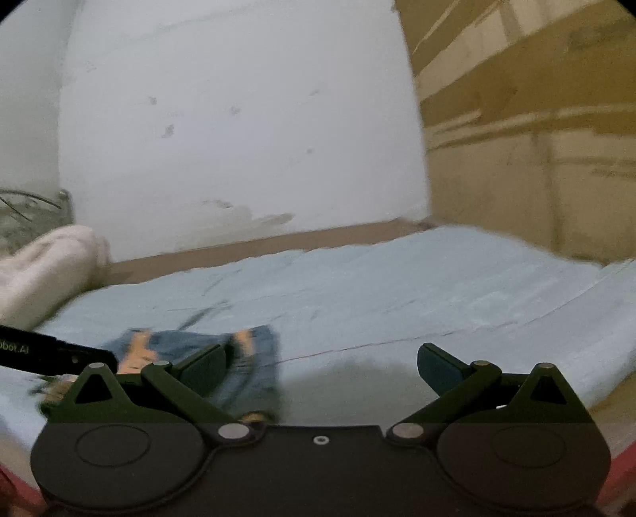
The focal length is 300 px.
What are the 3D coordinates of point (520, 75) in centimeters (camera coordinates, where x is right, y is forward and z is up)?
(55.5, 54.7, 55.5)

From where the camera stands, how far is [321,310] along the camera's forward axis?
409mm

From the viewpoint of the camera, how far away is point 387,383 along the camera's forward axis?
0.219m

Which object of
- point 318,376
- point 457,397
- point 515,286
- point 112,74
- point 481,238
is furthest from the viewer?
point 112,74

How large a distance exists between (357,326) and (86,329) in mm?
525

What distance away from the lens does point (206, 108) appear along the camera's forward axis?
138.0 cm

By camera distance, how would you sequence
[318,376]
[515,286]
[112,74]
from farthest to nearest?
[112,74] → [515,286] → [318,376]

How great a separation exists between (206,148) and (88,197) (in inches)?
37.23

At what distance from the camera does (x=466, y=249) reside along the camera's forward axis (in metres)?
0.569

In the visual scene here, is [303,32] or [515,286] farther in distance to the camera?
[303,32]

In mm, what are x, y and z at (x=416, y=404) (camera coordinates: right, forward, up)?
(65, 183, -89)

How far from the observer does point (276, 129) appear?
1.429m

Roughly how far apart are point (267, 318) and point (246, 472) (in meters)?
0.371

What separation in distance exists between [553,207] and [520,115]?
28.6 centimetres

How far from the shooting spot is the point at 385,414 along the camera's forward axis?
183mm

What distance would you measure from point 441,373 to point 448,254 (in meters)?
0.506

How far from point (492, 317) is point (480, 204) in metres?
0.850

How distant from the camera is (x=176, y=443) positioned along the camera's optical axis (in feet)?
0.155

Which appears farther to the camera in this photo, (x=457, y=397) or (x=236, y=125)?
(x=236, y=125)

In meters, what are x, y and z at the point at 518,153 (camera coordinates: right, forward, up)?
(0.583, 0.689, 0.358)

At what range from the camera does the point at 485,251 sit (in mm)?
539

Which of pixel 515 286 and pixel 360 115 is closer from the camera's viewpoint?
pixel 515 286

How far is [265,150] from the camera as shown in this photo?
1.462m
